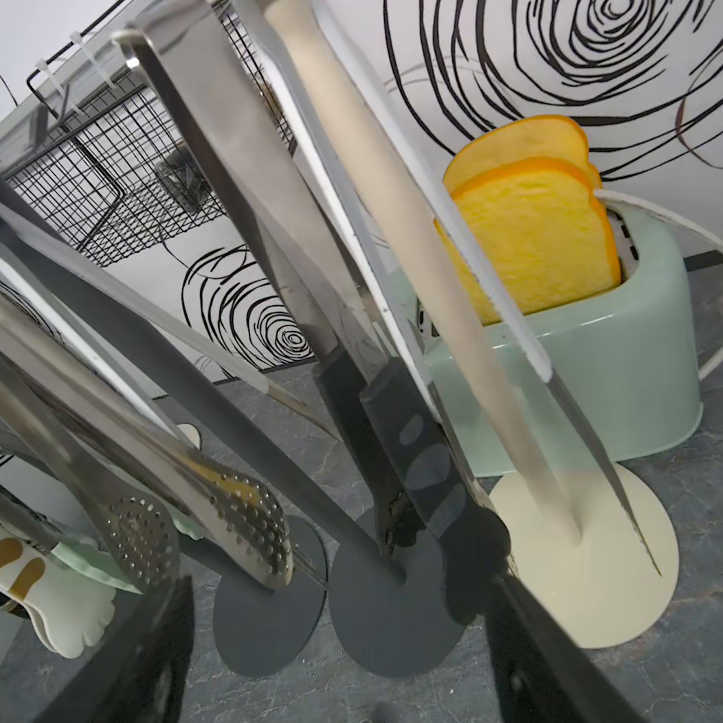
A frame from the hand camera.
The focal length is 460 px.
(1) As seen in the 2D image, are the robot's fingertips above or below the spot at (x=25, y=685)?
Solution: above
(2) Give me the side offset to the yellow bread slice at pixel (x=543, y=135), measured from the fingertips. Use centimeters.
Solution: 12.8 right
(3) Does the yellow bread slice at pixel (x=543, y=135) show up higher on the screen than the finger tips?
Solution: yes
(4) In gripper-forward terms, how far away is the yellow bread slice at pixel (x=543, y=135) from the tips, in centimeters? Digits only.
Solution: 25.7
